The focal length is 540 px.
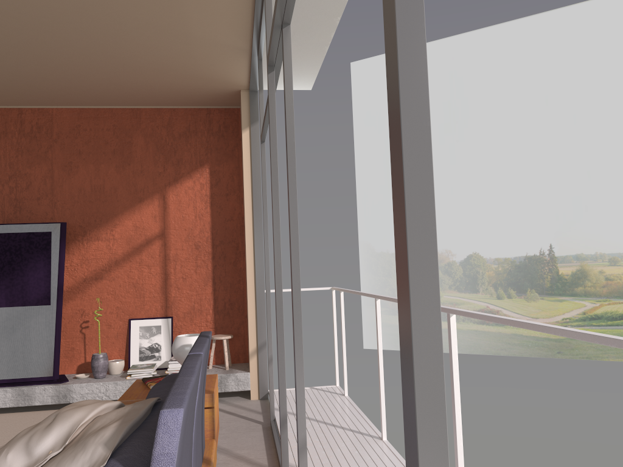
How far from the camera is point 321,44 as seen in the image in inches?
179

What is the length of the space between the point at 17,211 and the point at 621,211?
1873cm

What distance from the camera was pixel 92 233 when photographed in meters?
5.84

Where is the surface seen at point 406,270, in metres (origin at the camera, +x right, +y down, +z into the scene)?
(0.11, 0.04, 0.62)

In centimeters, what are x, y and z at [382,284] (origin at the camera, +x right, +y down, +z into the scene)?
(305, 217, 2303)

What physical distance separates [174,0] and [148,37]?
66 centimetres

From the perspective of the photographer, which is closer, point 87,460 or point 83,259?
point 87,460

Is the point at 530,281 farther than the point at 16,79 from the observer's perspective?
Yes

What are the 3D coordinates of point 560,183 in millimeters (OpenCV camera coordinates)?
(9001, -1813, 19493)

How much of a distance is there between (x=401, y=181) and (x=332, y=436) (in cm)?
359

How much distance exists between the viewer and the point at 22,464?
6.28ft

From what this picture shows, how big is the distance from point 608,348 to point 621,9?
1171cm

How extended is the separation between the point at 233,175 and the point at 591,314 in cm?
1699

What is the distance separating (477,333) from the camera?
20862mm

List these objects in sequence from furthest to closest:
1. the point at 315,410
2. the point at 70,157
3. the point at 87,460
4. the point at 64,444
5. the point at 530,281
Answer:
the point at 530,281
the point at 70,157
the point at 315,410
the point at 64,444
the point at 87,460

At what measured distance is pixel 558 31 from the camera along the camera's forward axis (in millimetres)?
19696

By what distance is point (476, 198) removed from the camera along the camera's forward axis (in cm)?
2108

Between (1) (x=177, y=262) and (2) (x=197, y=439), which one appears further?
(1) (x=177, y=262)

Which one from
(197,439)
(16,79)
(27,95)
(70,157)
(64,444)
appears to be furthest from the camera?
(70,157)

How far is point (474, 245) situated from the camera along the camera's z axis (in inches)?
828

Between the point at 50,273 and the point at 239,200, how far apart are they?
6.78 ft

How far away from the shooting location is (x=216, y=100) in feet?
19.3

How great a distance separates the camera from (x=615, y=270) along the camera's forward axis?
18.5 m
